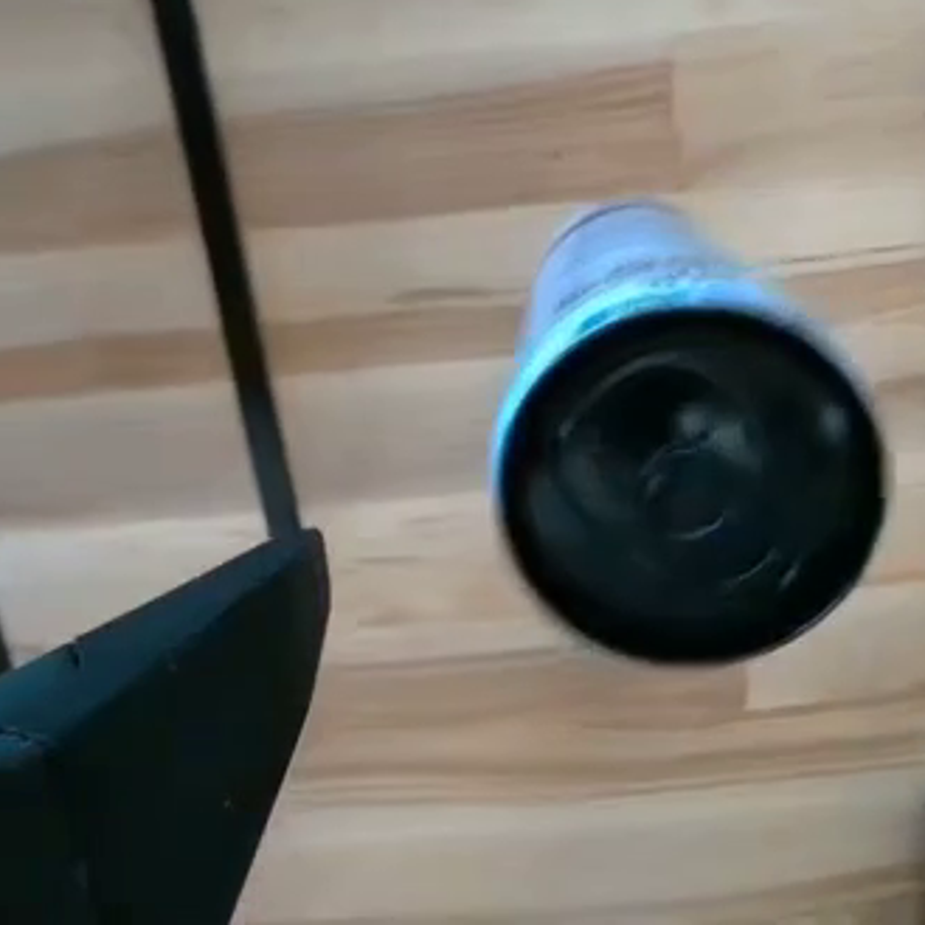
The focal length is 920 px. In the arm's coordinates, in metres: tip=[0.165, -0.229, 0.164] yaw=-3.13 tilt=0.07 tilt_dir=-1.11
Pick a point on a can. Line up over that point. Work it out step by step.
Can: pixel (693, 487)
Going straight down, the gripper lands at: (679, 509)
Offset right in the image ~ 0.002 m
Offset up in the image ~ 0.003 m
Image right, in the arm's axes = (cos(yaw), sin(yaw)) = (cos(-3.13), sin(-3.13)) = (-1.000, -0.012)
Image up, in the arm's axes = (-sin(yaw), cos(yaw)) = (0.012, -1.000)
Move = offset right * image right + offset up * image up = 0.002 * (-1.000, -0.012) + 0.003 * (0.012, -1.000) = (-0.002, -0.003) m
Goal = tip + move = (0.165, -0.229) + (-0.002, -0.003) = (0.163, -0.232) m
Distance to move = sqrt((-0.002)**2 + (-0.003)**2) = 0.004 m
Lined up before the move (within 0.02 m)? 0.004 < 0.02, so yes
